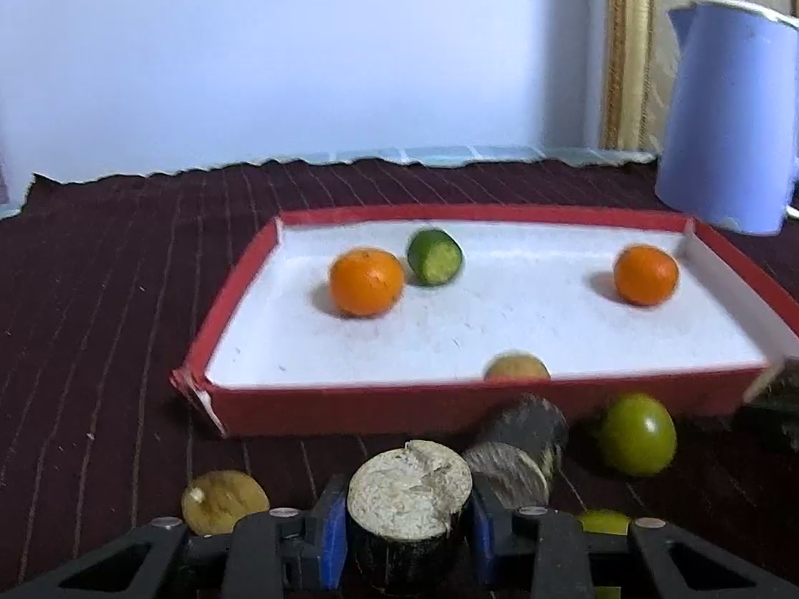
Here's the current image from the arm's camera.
Dragging both straight at the camera, does the blue kettle @ (734, 160) reach it before the smaller orange @ (367, 280)? -> no
Which side of centre, right or left, is the only one the part of the dark maroon striped cloth @ (27, 429) is absent from? -> right
In the OpenGL convention, where the camera looks down the negative z axis, which object has a z value nearer to zero, the blue kettle @ (734, 160) or the smaller orange @ (367, 280)? -> the smaller orange
